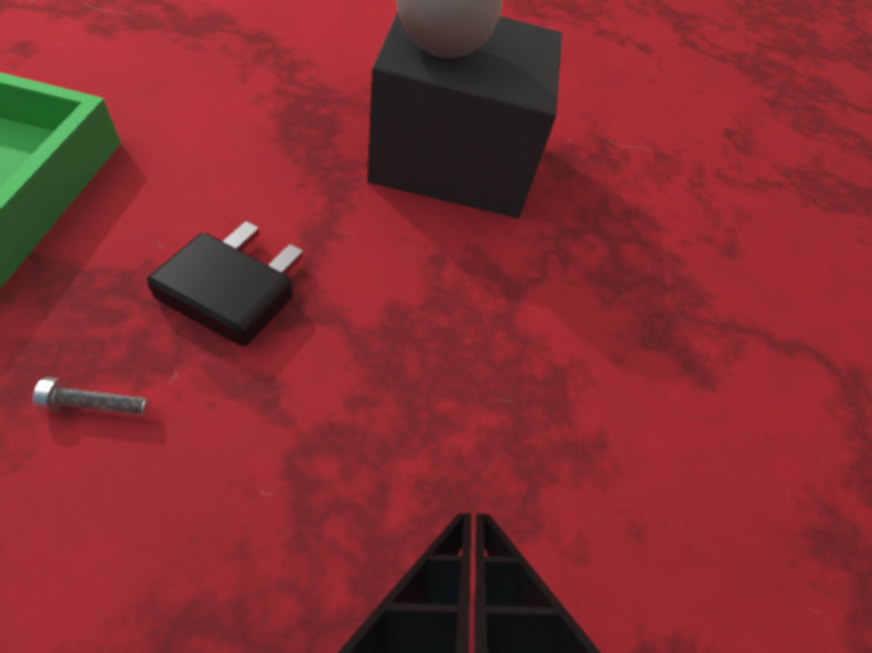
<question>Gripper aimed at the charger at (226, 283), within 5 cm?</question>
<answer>No.</answer>
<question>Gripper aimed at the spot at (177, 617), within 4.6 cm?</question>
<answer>No.</answer>
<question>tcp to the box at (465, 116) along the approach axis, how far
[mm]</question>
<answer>119 mm.</answer>
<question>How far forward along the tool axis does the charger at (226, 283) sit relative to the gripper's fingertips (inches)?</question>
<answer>3.0 in.</answer>
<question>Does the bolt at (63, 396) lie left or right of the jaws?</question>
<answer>Left.</answer>
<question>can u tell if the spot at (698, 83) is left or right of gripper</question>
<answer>Right.</answer>
